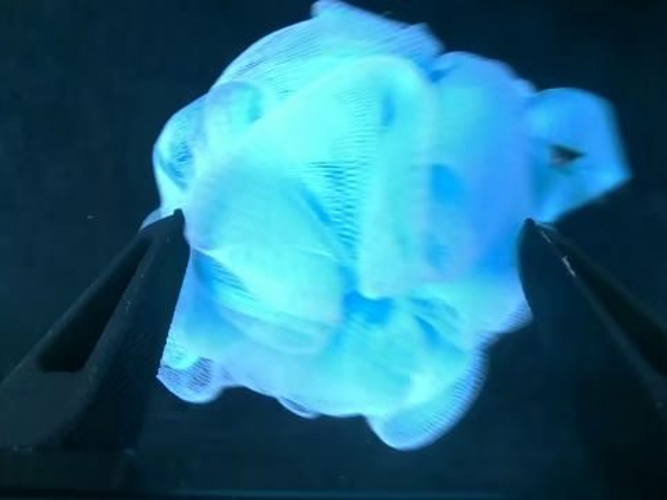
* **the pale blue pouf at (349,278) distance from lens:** 13.0 cm
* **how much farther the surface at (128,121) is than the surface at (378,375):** 3.8 cm
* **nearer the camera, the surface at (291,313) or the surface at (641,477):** the surface at (641,477)
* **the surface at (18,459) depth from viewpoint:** 6.3 cm
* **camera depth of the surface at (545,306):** 11.2 cm
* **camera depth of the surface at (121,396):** 8.3 cm
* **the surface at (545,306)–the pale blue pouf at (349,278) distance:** 5.1 cm
